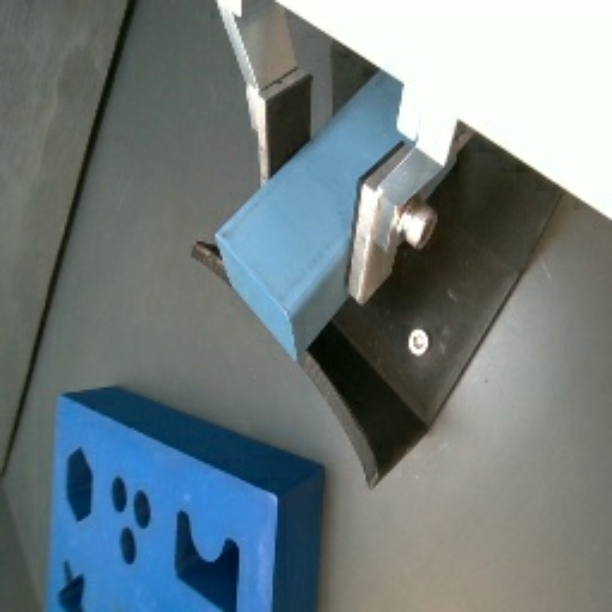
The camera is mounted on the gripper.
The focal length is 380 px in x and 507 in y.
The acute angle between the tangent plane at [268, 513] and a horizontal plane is 1°.
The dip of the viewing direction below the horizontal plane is 58°.
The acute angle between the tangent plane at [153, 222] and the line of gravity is 90°.
